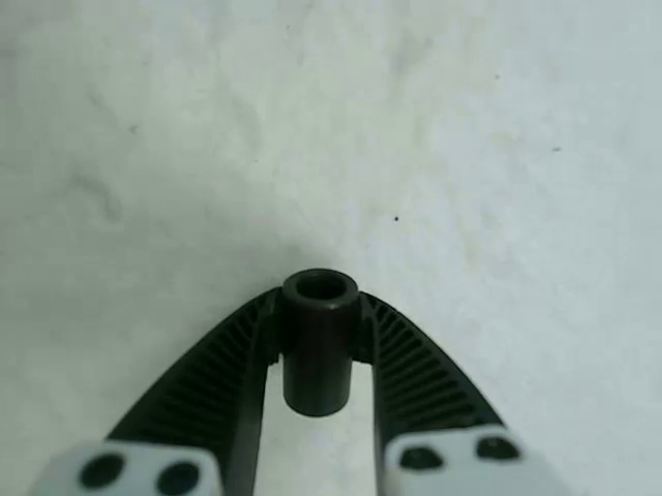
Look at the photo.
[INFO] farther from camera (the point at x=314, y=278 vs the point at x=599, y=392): The point at x=599, y=392.
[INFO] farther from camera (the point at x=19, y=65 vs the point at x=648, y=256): The point at x=648, y=256.
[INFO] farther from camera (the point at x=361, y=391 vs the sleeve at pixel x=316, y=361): The point at x=361, y=391.
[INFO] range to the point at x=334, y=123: 12.5 cm.
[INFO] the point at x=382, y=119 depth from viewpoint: 12.7 cm.
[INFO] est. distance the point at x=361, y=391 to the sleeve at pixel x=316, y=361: 3.1 cm.
